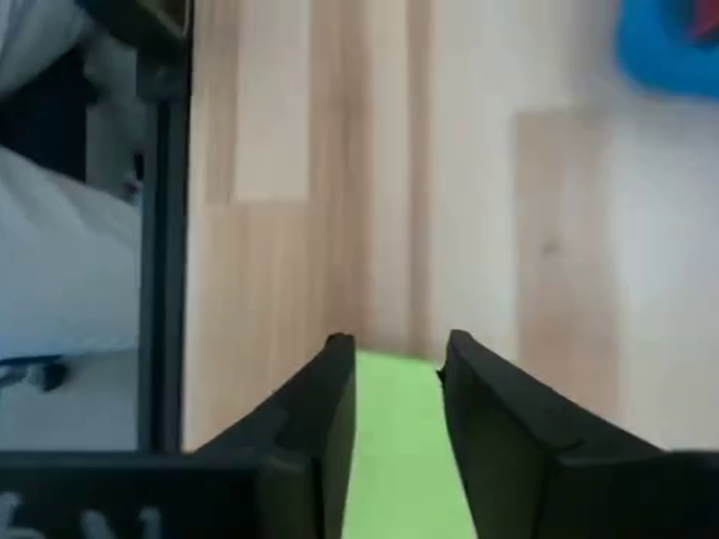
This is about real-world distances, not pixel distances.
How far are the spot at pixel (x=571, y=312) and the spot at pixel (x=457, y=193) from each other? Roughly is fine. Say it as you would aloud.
sixty-seven millimetres
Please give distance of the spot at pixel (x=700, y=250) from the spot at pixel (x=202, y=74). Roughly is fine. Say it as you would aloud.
two hundred twenty-four millimetres
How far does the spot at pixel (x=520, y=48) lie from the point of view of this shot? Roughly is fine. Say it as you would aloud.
two hundred ten millimetres
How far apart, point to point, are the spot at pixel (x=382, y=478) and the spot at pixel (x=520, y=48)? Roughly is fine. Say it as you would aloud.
one hundred eighty-seven millimetres
